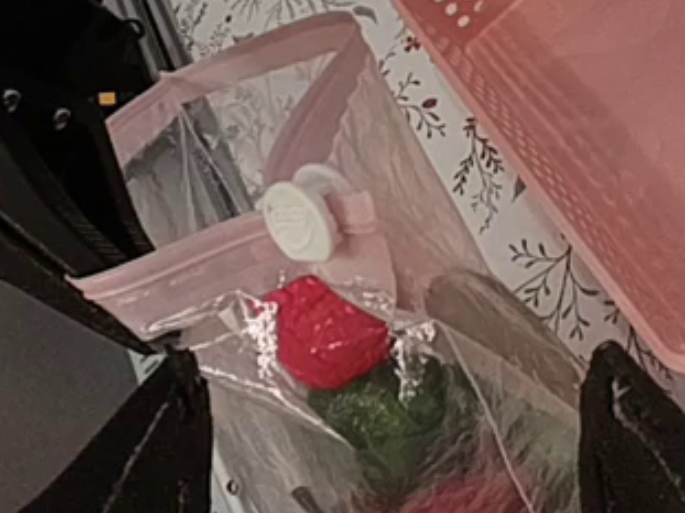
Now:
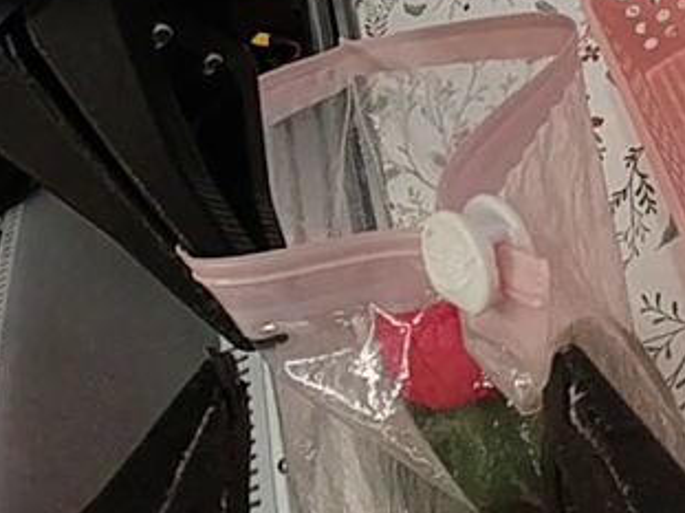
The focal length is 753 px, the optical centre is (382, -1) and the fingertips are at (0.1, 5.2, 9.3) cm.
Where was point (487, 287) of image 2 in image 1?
[328, 234]
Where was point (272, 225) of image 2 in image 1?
[144, 244]
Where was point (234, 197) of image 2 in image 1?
[106, 226]
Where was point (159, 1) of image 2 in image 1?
[4, 70]
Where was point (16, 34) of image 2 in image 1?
out of view
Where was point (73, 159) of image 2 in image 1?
out of view
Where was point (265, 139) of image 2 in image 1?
[124, 176]
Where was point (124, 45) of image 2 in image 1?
out of view
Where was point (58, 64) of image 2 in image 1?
out of view
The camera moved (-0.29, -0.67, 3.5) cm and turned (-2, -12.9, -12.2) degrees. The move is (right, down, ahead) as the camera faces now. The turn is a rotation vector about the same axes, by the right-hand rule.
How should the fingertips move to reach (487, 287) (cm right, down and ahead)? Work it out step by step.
Same point in image 1: (328, 234)
Lens distortion: too large to triangulate
Depth ≈ 10.1 cm
Right of the camera ≈ 1.5 cm
Down from the camera ≈ 4.1 cm
From the fingertips = (right, down, depth) - fingertips = (1.5, 4.1, 10.1) - (0.1, 5.2, 9.3) = (1.4, -1.1, 0.8) cm
Is that point where the fingertips would close? maybe
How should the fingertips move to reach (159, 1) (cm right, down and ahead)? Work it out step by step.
Same point in image 1: (4, 70)
Lens distortion: too large to triangulate
Depth ≈ 15.9 cm
Right of the camera = (x - centre x) × depth / focal length = (159 - 382) × 15.9 / 753 = -4.7 cm
Down from the camera = (y - centre y) × depth / focal length = (1 - (-1)) × 15.9 / 753 = 0.0 cm
From the fingertips = (right, down, depth) - fingertips = (-4.7, 0.0, 15.9) - (0.1, 5.2, 9.3) = (-4.8, -5.2, 6.6) cm
Is that point where the fingertips would close? no
